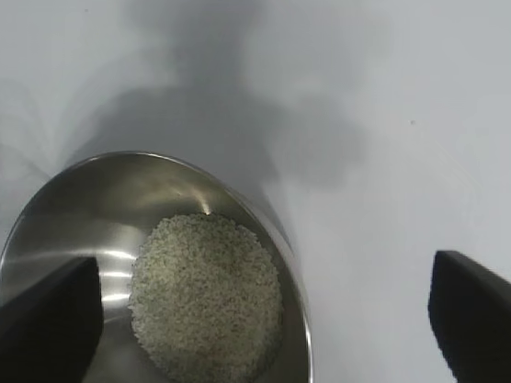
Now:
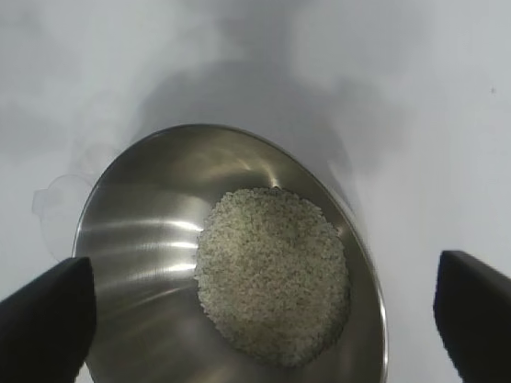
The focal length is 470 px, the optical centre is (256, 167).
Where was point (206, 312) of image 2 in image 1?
[140, 343]
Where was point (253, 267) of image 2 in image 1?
[188, 295]
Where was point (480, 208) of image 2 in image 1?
[403, 233]
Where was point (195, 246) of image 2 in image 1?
[129, 275]
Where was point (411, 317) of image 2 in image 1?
[341, 339]
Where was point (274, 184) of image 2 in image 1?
[209, 211]
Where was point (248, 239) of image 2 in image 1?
[184, 266]
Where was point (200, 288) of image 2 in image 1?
[134, 318]
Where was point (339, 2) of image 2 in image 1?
[273, 35]
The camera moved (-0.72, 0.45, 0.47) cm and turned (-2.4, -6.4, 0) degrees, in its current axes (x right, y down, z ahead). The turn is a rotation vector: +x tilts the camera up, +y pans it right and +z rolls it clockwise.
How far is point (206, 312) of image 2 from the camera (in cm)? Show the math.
Same point in image 1: (140, 343)
Lens distortion: small
Corrected for the turn = (140, 343) rotated by (2.4, 6.4, 0) degrees = (196, 318)
Disparity in x = 196 - 206 = -10 px
Pixels from centre = 196 - 256 = -60 px
Depth = (focal length · move right - pixels from centre · move ahead) / disparity = (470 · (-0.72) - (-60) · 0.47) / (-10) = (-338.4 - (-28.2)) / (-10) = -310.2 / (-10) = 31.0 cm
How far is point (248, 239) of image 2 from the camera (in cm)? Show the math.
Same point in image 1: (184, 266)
Lens distortion: small
Corrected for the turn = (184, 266) rotated by (2.4, 6.4, 0) degrees = (237, 245)
Disparity in x = 237 - 248 = -11 px
Pixels from centre = 237 - 256 = -19 px
Depth = (focal length · move right - pixels from centre · move ahead) / disparity = (470 · (-0.72) - (-19) · 0.47) / (-11) = (-338.4 - (-8.93)) / (-11) = -329.47 / (-11) = 30.0 cm
